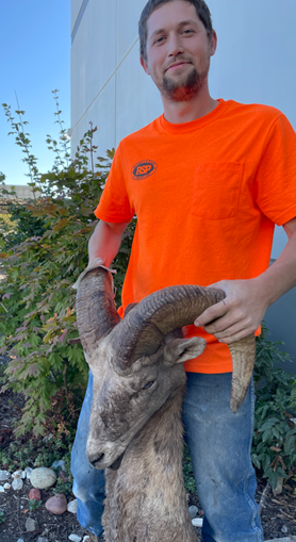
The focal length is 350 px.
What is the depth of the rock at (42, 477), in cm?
320.9
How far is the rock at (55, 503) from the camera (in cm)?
294.5
